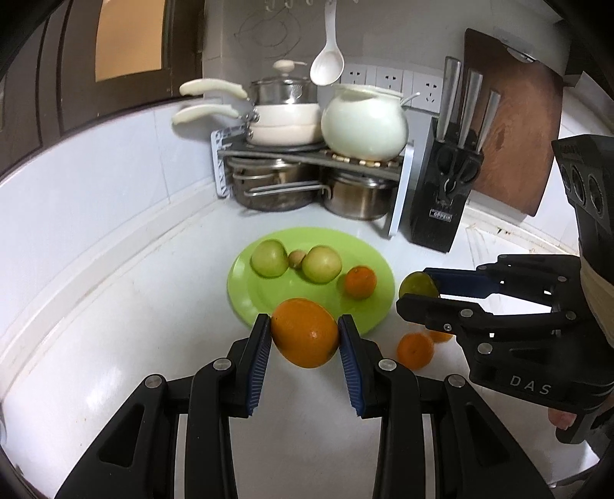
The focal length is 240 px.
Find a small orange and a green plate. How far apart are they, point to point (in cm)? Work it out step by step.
Small orange: pixel (416, 347), depth ~ 20.6 cm
Green plate: pixel (254, 295), depth ~ 28.6 cm
Gap across the image ~ 17.9 cm
Depth gap = 28.6 - 20.6 = 8.0 cm
Distance = sqrt(gap across the image**2 + depth gap**2) = sqrt(17.9**2 + 8.0**2) = 19.6 cm
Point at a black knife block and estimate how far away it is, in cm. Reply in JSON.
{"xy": [451, 169], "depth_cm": 29.0}
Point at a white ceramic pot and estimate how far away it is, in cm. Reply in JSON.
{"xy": [363, 118], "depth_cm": 30.3}
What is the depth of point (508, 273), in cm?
11.4
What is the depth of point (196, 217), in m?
0.463
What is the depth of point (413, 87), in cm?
37.5
